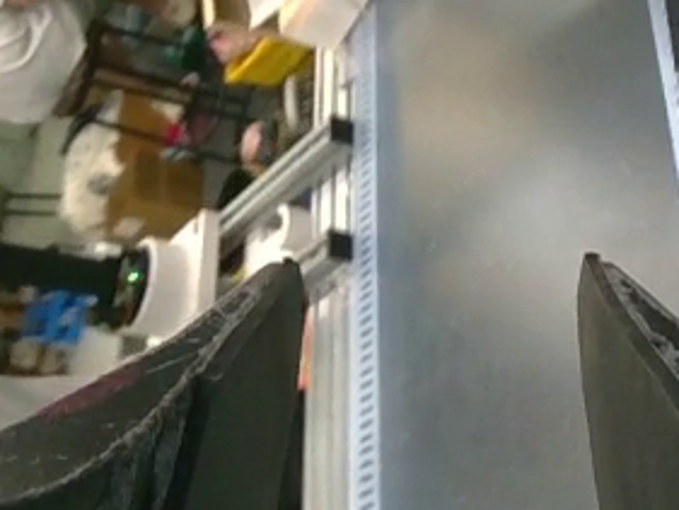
Between point column 8, row 477 and point column 646, row 424, the greater distance from the camera belongs to point column 646, row 424.
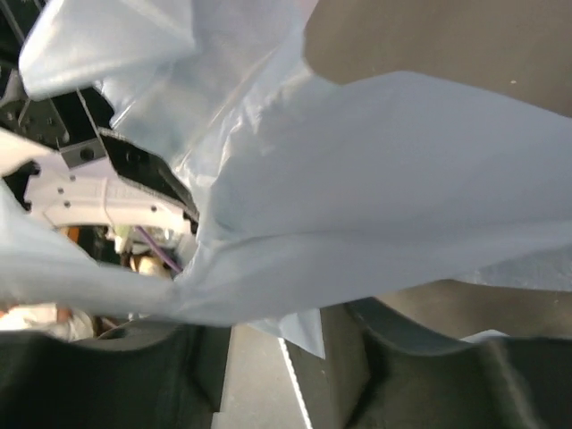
Between point column 381, row 325 and point column 479, row 34, the greater distance from the camera belongs to point column 479, row 34.
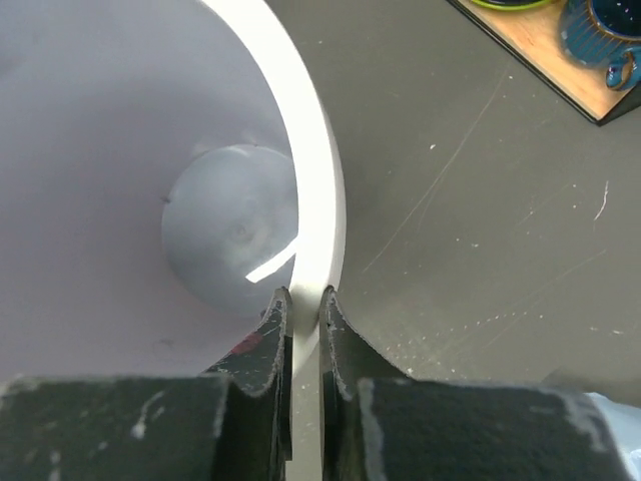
Between point column 543, row 68 and point column 129, row 347, the greater distance from the camera belongs to point column 543, row 68.
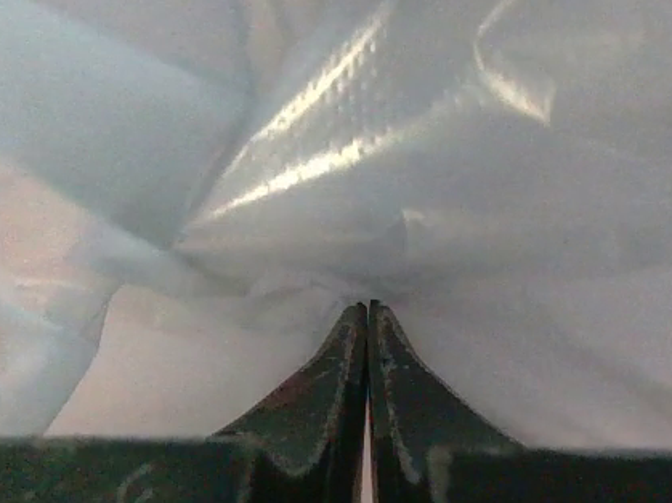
Between point column 281, row 21 and point column 376, row 354, the greater distance from the camera belongs to point column 281, row 21.
